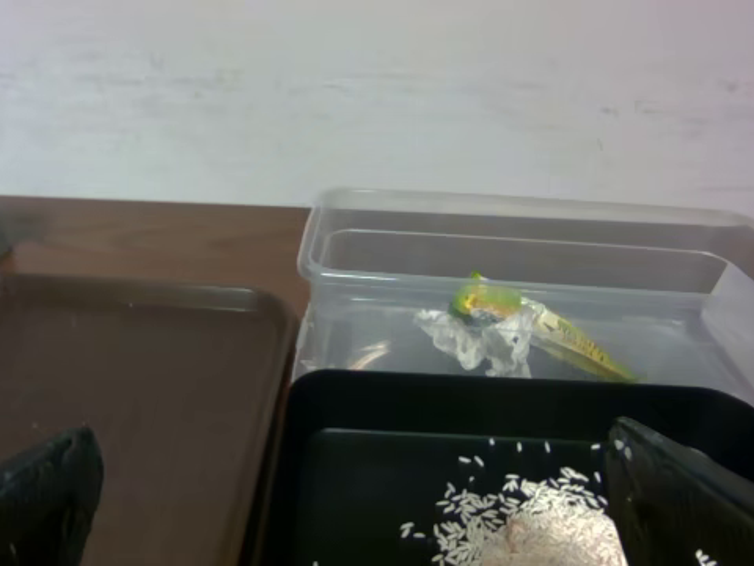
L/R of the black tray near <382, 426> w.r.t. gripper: right
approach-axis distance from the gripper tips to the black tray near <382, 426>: 17.9 cm
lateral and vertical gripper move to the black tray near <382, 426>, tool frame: right 2.5 cm, then down 14.3 cm
